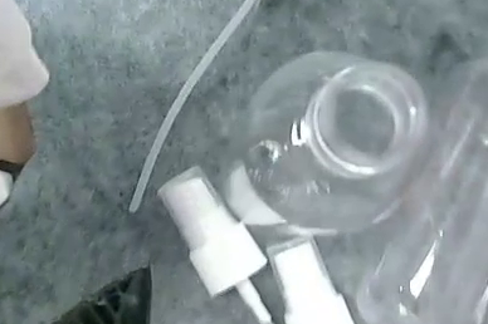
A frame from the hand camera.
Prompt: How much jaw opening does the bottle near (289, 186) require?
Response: 6.4 cm

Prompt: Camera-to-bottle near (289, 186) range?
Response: 20.4 cm

